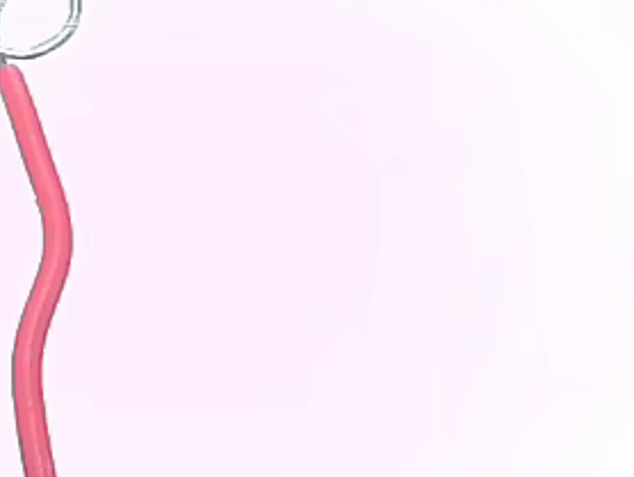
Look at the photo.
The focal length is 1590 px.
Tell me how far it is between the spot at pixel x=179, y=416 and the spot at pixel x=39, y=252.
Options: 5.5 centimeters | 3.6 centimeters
3.6 centimeters
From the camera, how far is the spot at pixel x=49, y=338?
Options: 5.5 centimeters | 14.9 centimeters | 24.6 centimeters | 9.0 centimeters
24.6 centimeters
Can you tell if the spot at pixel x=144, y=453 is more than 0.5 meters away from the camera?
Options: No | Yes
No
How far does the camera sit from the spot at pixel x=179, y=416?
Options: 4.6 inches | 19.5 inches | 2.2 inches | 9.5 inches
9.5 inches
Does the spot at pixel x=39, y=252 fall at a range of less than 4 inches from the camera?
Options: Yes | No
No
